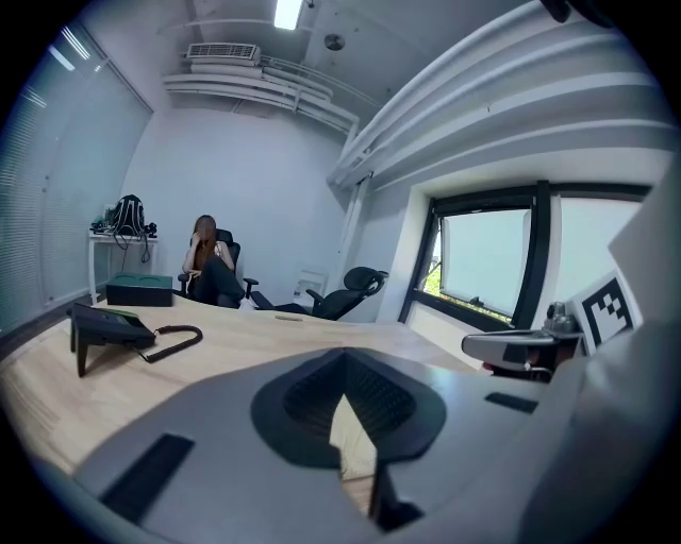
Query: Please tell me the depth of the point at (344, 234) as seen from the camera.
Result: The point at (344, 234) sits about 180 centimetres away.
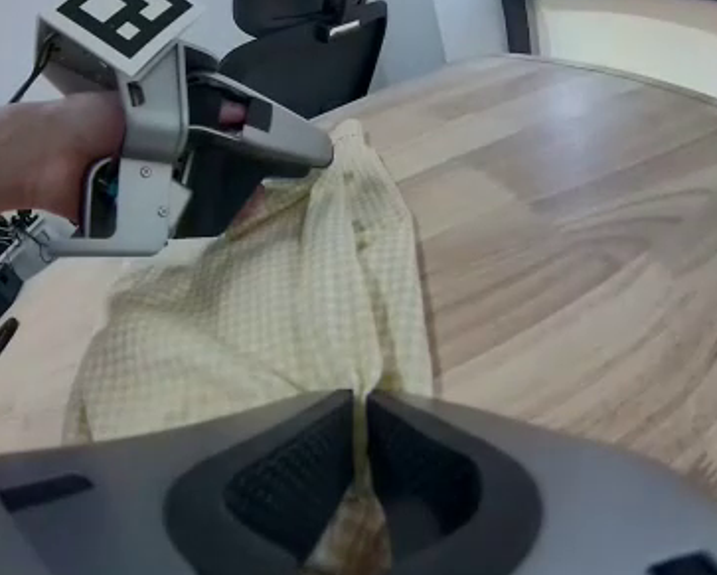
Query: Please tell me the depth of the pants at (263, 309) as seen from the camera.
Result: The pants at (263, 309) sits about 15 centimetres away.
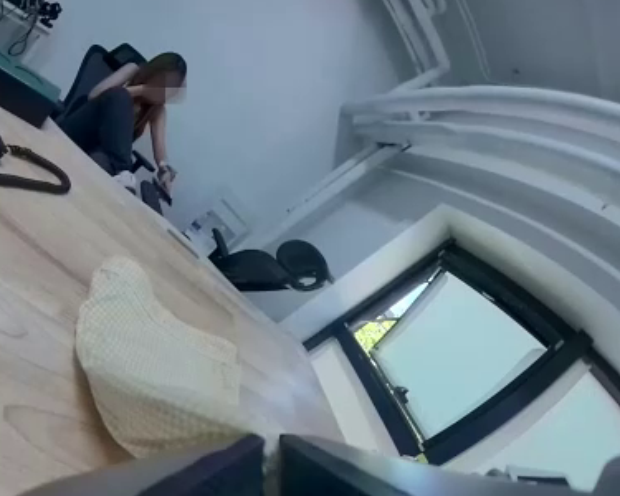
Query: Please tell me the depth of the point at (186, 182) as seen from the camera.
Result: The point at (186, 182) sits about 175 centimetres away.
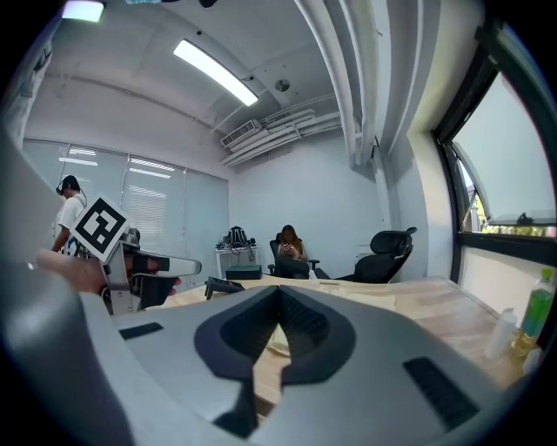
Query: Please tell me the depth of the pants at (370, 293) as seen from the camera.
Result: The pants at (370, 293) sits about 49 centimetres away.
